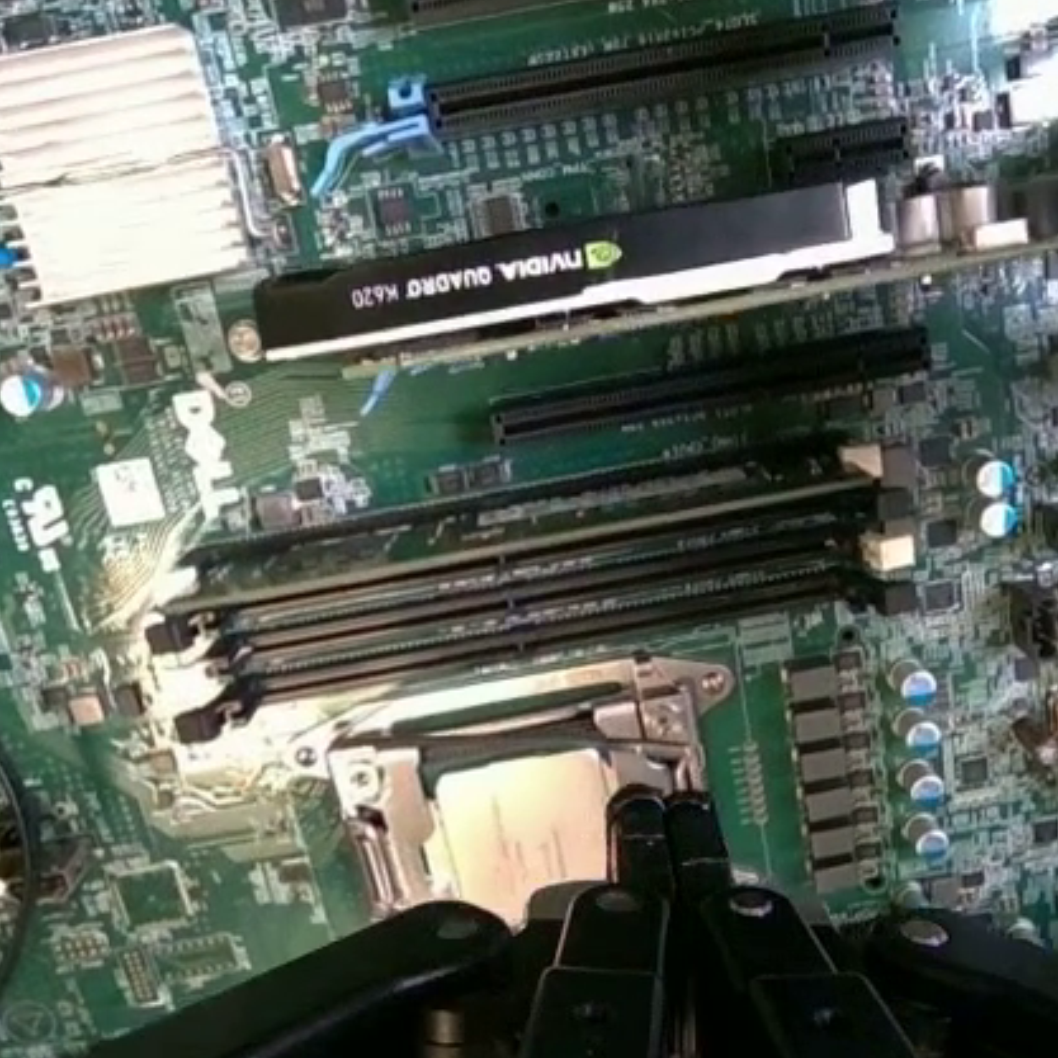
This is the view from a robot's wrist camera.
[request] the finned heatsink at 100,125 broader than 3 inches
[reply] No
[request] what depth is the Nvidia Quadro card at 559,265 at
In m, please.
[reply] I'd estimate 0.135 metres.
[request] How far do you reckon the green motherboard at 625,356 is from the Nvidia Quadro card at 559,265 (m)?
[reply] Roughly 0.075 metres in a straight line.
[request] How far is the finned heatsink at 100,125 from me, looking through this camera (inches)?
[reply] The camera is 7.2 inches from the finned heatsink at 100,125.
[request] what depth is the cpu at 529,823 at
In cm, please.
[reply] I'd say 22.8 centimetres.
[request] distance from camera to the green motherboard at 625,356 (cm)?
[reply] 20.8 centimetres from the camera.
